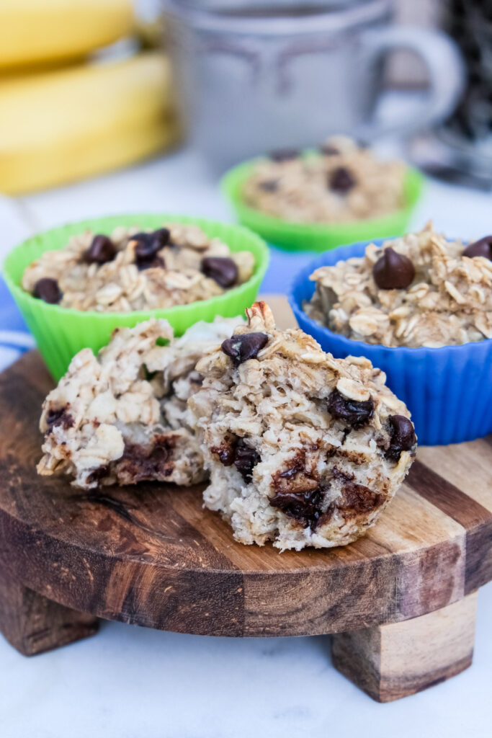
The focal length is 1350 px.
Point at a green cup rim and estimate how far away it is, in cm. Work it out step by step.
Position in the image: (309, 228)
Opposite edges: (227, 199), (413, 207)
Apparent size = sqrt((413 - 227)**2 + (207 - 199)**2) = 186 px
Real size ~ 7.0 cm
Distance = focal length * real size / apparent size = 1350 * 7.0 / 186 = 50.8 cm
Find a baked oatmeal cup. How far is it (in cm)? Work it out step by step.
Position in the image: (323, 194)
Opposite edges: (228, 197), (419, 193)
Apparent size = sqrt((419 - 228)**2 + (197 - 193)**2) = 191 px
Real size ~ 7.1 cm
Distance = focal length * real size / apparent size = 1350 * 7.1 / 191 = 50.2 cm
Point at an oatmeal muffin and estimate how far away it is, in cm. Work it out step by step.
Position in the image: (297, 437)
Opposite edges: (223, 341), (365, 530)
Apparent size = sqrt((365 - 223)**2 + (530 - 341)**2) = 236 px
Real size ~ 5.6 cm
Distance = focal length * real size / apparent size = 1350 * 5.6 / 236 = 32.0 cm
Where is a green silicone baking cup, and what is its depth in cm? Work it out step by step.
Position in the image: (317, 229)
Opposite edges: (236, 213), (408, 220)
Apparent size = sqrt((408 - 236)**2 + (220 - 213)**2) = 172 px
Real size ~ 6.3 cm
Distance = focal length * real size / apparent size = 1350 * 6.3 / 172 = 49.4 cm
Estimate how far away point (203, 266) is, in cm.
37.7
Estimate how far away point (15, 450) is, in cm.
35.4
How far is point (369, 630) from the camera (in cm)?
32.5
